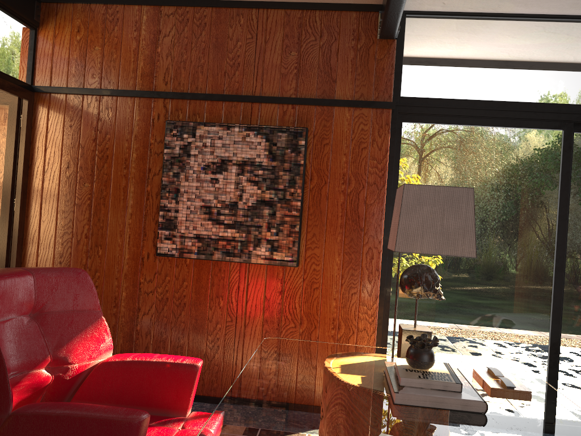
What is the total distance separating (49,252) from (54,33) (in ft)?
4.82

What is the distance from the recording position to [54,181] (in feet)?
11.0

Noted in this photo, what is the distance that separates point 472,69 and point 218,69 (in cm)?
162

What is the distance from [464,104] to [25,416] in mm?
2841

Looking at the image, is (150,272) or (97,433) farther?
(150,272)

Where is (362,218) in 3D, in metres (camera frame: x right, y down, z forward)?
(0.45, 0.01, 3.14)

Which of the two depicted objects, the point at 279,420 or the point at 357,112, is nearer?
the point at 279,420

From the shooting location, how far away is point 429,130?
10.5 ft

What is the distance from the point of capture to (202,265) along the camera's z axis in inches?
127

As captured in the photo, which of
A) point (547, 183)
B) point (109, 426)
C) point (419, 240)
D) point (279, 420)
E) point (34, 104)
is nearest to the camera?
point (109, 426)

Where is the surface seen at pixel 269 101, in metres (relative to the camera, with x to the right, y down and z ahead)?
(-0.13, -0.74, 3.19)

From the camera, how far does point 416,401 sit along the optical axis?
1.57 m

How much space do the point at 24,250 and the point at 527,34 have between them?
139 inches

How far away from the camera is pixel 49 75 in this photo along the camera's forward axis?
132 inches

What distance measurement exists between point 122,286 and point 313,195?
1377mm

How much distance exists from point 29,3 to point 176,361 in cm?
272

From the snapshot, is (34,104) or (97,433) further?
(34,104)

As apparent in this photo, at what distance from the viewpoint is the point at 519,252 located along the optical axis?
3.12 metres

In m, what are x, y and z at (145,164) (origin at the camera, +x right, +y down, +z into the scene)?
(-0.95, -0.35, 3.29)

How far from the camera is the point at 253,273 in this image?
3.20 metres

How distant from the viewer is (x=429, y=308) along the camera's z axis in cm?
317

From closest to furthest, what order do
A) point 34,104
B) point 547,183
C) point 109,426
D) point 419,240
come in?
point 109,426 → point 419,240 → point 547,183 → point 34,104

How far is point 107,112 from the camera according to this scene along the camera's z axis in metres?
3.32
